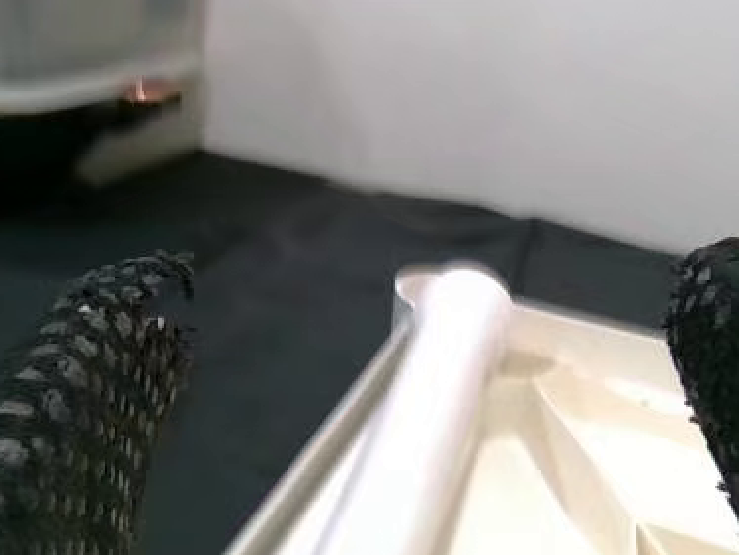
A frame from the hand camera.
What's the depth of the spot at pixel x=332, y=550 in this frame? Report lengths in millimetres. 227 millimetres.
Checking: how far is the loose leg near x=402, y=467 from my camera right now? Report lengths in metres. 0.246 metres.
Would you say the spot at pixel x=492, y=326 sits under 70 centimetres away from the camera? Yes.
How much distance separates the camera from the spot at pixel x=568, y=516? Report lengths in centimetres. 30.8 centimetres.
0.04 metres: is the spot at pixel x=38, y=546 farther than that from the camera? Yes.
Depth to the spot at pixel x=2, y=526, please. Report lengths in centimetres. 5.9 centimetres.
